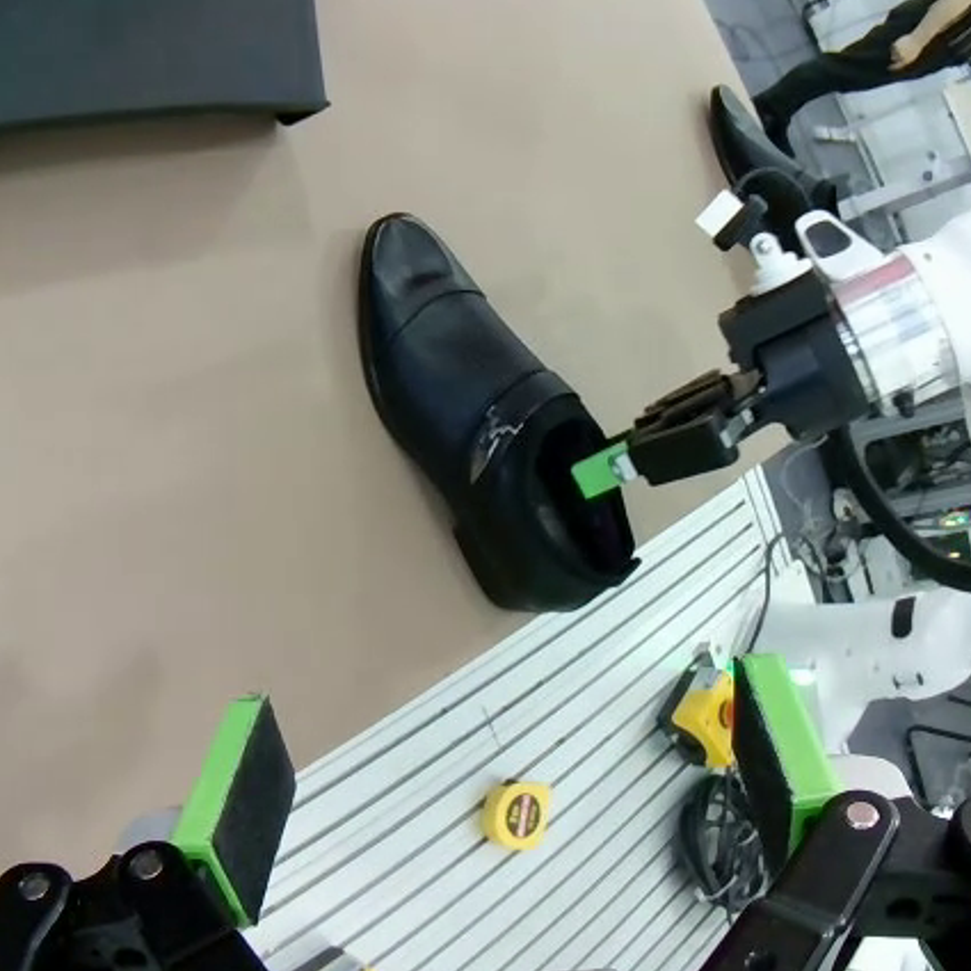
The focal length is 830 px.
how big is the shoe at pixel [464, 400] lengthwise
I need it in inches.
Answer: It's 10.6 in long.
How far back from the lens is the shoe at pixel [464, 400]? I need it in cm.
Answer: Looks like 48.9 cm.
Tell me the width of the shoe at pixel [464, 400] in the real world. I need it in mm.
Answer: Maybe 100 mm.
